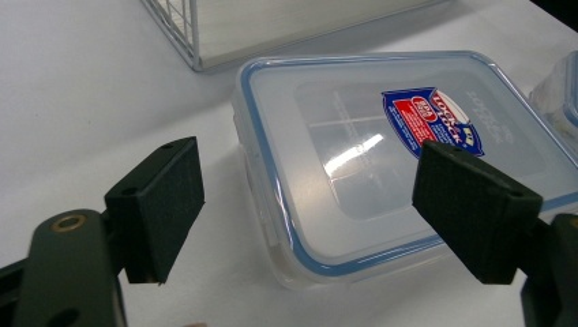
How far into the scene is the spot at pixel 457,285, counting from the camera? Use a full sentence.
The estimated depth of the spot at pixel 457,285 from the camera is 19 centimetres.

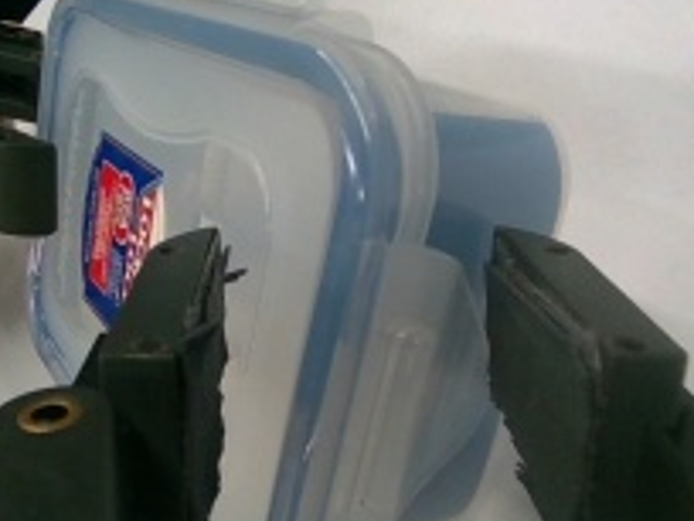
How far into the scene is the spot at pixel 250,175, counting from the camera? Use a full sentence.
The estimated depth of the spot at pixel 250,175 from the camera is 10 centimetres.

